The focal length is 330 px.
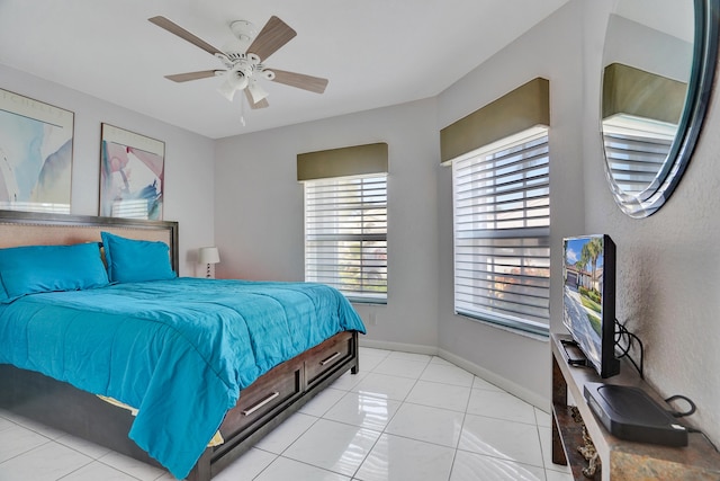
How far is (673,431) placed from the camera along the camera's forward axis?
0.80 m

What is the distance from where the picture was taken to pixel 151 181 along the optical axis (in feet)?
12.6

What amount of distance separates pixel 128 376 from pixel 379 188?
2734 millimetres

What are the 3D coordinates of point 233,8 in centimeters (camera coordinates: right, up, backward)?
(-79, 144, -207)

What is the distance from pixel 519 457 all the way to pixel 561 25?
8.55ft

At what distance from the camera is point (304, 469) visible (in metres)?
1.70

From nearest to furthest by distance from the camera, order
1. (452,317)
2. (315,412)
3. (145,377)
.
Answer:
(145,377), (315,412), (452,317)

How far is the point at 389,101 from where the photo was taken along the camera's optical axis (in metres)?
3.49

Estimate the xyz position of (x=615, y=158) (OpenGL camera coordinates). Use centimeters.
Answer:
(110, 35, -144)

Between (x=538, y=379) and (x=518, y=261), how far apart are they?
2.71 feet

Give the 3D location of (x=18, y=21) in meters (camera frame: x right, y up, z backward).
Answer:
(-2.28, 1.46, -2.23)

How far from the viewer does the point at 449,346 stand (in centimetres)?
322

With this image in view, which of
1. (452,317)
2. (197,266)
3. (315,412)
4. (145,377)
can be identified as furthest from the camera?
(197,266)

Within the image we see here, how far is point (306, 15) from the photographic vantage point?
2.16 meters

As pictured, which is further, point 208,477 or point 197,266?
point 197,266

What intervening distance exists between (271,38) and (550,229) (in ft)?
6.92

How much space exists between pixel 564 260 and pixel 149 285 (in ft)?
10.3

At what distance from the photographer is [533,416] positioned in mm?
2191

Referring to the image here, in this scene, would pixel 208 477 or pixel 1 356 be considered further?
pixel 1 356

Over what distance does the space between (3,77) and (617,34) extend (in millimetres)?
4201

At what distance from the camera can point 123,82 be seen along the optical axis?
9.95ft

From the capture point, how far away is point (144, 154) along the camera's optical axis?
12.3 feet
